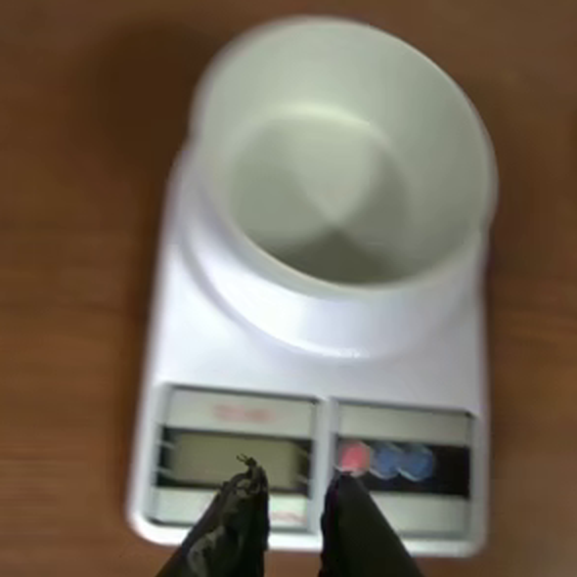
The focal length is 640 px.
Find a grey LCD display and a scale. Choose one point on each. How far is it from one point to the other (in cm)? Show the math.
Grey LCD display: at (204, 452), depth ≈ 26.0 cm
Scale: at (313, 374), depth ≈ 27.7 cm
Difference in the image plane ≈ 5.4 cm
Depth difference = 27.7 − 26.0 = 1.7 cm
Straight-line distance = √(difference in the image plane² + depth difference²) = √(5.4² + 1.7²) = 5.7 cm
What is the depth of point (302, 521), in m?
0.263
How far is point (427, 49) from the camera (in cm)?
38.8
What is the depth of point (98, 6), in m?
0.342
